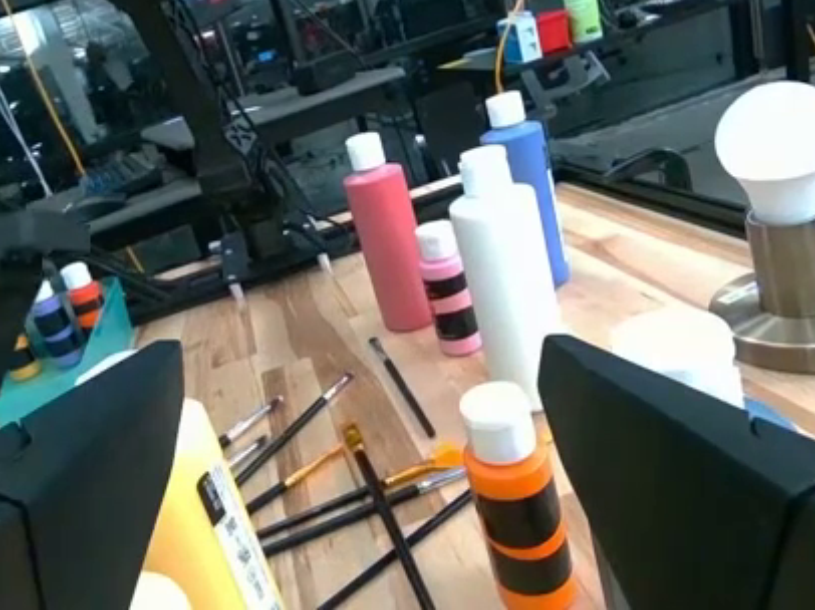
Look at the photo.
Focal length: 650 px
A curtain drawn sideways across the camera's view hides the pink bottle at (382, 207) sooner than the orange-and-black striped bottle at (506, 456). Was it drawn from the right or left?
left

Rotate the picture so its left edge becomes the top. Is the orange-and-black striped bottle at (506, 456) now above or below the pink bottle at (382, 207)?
below

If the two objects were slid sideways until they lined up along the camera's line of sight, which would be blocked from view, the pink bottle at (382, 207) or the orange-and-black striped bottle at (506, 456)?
the pink bottle

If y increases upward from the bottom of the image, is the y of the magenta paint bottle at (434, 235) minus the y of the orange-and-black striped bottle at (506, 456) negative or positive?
positive

